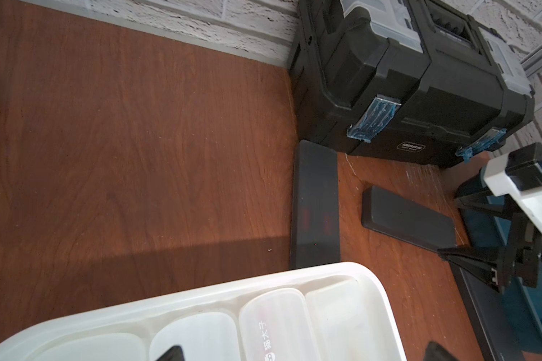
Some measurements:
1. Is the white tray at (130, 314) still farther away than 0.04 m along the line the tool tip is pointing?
yes
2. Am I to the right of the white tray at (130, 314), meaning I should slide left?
yes
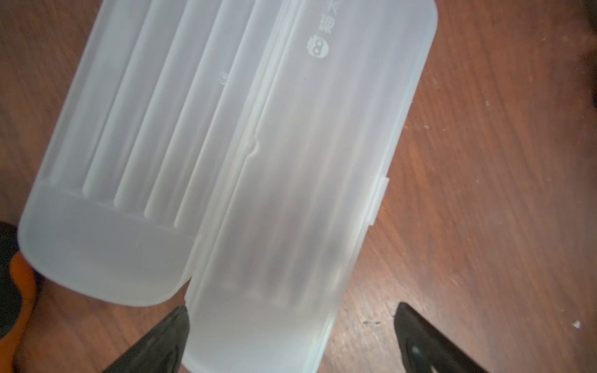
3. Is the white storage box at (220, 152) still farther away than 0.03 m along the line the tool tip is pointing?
yes
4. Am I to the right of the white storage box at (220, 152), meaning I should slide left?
yes
